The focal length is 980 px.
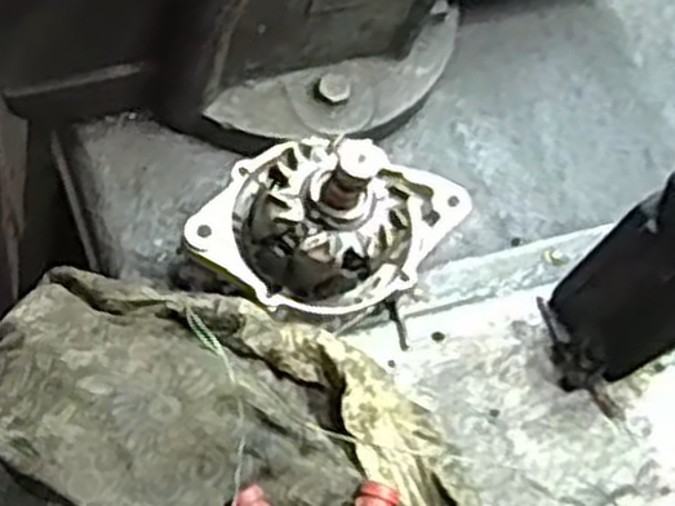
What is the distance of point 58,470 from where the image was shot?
0.545 metres

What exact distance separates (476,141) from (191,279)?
24.9 cm

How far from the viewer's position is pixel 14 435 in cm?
55.4

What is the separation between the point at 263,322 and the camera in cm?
62.7

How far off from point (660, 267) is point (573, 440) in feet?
0.423

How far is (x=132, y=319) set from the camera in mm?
633

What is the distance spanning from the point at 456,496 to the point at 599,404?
0.128 m

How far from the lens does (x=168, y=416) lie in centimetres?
56.5

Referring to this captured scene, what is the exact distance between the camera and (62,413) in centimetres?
55.5

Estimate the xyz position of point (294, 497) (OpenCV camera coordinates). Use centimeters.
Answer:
(-2.6, 14.6, 59.0)

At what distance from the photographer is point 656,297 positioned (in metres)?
0.620

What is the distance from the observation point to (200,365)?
0.583m

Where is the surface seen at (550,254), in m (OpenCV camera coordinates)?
(0.137, 0.004, 0.739)

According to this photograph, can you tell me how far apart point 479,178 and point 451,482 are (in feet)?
0.851

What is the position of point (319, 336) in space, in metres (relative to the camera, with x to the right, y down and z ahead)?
(-0.014, 0.053, 0.630)

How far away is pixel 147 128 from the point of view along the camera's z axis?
0.728m

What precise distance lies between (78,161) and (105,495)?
0.272 meters
